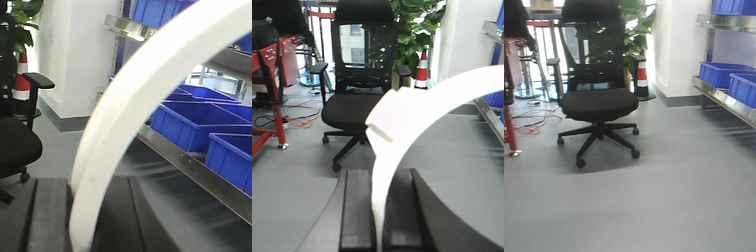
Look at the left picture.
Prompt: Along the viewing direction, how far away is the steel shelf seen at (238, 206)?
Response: ~1.57 m

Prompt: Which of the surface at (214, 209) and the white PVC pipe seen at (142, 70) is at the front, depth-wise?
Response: the white PVC pipe seen at (142, 70)

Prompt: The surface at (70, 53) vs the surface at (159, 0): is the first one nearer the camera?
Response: no

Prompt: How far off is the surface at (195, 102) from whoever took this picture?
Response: ~2.15 m

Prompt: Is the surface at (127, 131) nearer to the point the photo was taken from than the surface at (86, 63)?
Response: yes

